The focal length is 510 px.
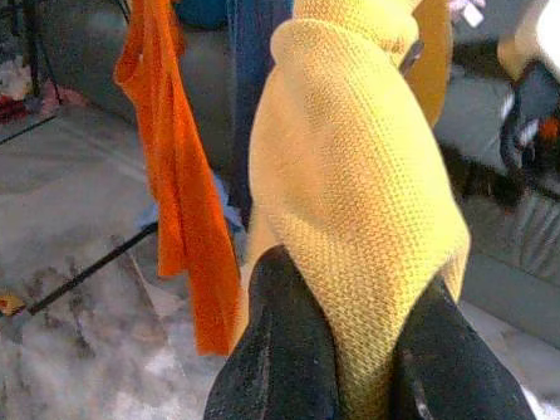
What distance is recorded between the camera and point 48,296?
107.7cm

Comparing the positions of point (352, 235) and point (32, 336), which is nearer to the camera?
point (352, 235)

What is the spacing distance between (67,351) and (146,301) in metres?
0.180

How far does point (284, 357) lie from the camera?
59 millimetres

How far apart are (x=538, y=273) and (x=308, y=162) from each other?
893 millimetres

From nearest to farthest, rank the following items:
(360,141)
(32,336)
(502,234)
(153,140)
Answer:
(360,141)
(153,140)
(502,234)
(32,336)

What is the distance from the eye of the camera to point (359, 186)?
7.7 cm

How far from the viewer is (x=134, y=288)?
1.125m

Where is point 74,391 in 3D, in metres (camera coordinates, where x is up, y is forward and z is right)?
(-0.335, 0.943, -0.377)

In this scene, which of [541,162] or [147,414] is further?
[147,414]

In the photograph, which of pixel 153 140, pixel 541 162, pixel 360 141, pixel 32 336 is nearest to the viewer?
pixel 360 141

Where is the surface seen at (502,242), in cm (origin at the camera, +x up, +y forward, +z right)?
(-5.6, 86.1, 38.6)

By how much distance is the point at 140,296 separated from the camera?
1.109 m

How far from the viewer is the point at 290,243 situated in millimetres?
78

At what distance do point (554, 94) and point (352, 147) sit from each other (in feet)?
0.562

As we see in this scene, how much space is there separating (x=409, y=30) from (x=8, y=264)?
4.116ft

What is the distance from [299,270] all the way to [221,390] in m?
0.021

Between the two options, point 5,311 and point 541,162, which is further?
point 5,311

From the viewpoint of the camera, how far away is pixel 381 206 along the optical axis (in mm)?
73

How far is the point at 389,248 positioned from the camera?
0.069m

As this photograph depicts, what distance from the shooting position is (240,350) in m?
0.063

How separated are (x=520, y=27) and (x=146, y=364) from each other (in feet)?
3.064

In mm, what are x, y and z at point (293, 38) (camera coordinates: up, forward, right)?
(36, 110, 3)
